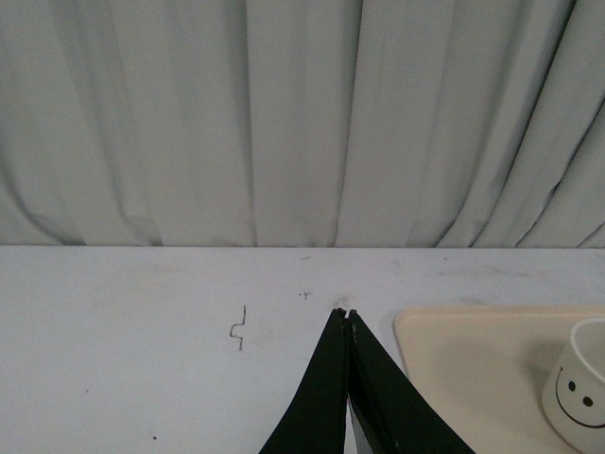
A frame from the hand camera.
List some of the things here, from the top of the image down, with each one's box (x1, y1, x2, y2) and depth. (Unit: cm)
gray curtain: [0, 0, 605, 247]; 45.1 cm
beige tray: [395, 306, 605, 454]; 39.1 cm
white smiley face mug: [542, 318, 605, 454]; 30.7 cm

